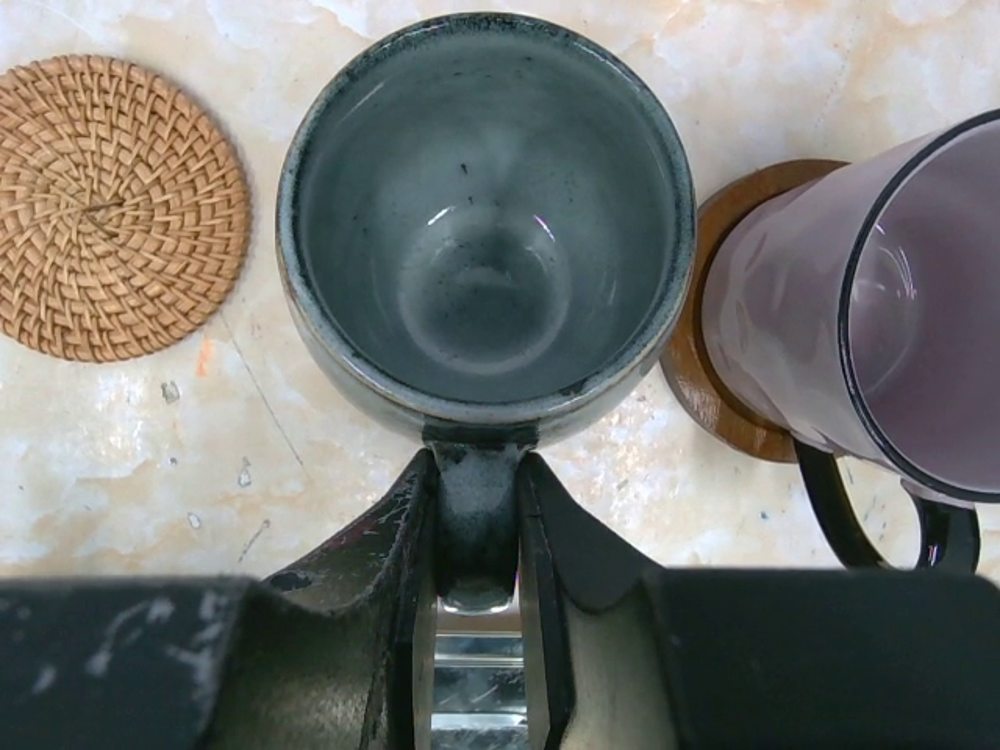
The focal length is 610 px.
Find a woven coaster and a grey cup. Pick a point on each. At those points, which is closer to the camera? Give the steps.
Woven coaster: pixel (127, 196), depth: about 19.8 cm
Grey cup: pixel (488, 202), depth: about 14.7 cm
Comparison: 14.7 < 19.8
Closer to the camera: grey cup
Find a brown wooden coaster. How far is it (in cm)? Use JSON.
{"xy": [707, 399], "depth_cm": 22.1}
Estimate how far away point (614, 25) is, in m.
0.211
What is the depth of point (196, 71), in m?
0.199
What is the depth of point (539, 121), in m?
0.135
